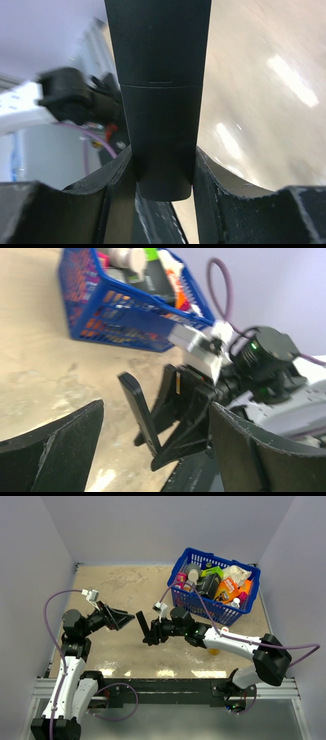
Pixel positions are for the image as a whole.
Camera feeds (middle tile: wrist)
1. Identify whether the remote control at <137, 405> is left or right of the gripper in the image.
The remote control at <137, 405>? left.
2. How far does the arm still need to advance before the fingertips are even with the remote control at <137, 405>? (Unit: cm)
Something like 1.9 cm.
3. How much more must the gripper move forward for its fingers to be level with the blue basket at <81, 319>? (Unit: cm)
Around 27.3 cm to go.
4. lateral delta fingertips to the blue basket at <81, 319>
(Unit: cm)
16.5 cm to the left, roughly.
